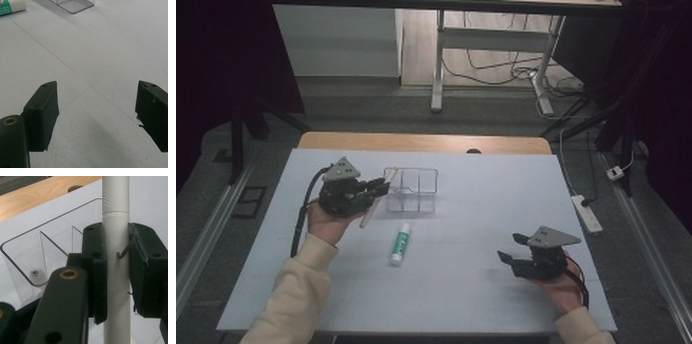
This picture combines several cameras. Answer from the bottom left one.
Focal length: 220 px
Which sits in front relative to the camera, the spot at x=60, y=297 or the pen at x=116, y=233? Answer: That's the spot at x=60, y=297.
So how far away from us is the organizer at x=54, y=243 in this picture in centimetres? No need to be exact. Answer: 21 cm from the camera.
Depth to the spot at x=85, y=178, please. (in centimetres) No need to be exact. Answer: The depth is 52 cm.
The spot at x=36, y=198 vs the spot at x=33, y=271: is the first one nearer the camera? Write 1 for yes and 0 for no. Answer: 0
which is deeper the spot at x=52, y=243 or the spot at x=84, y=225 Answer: The spot at x=84, y=225 is farther.
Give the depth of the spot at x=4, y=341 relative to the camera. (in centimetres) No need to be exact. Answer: Roughly 6 cm from the viewpoint.
